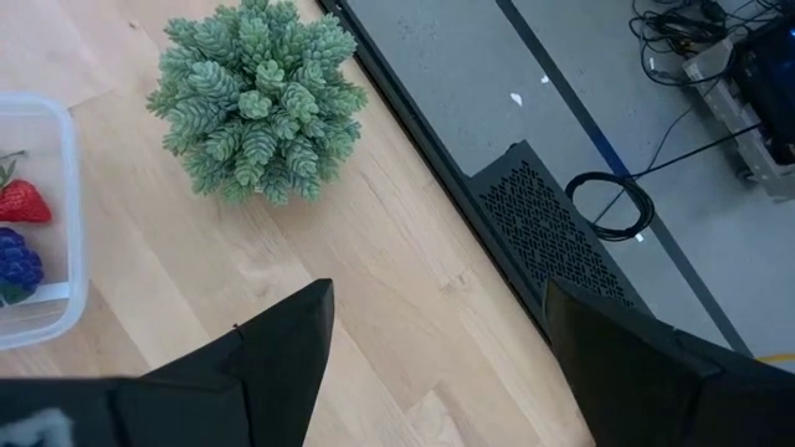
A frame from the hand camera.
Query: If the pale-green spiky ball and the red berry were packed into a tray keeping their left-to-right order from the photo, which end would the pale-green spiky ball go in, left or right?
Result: right
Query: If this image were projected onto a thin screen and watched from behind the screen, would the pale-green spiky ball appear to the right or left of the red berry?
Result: left
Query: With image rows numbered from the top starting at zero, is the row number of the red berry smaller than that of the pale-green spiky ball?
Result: no
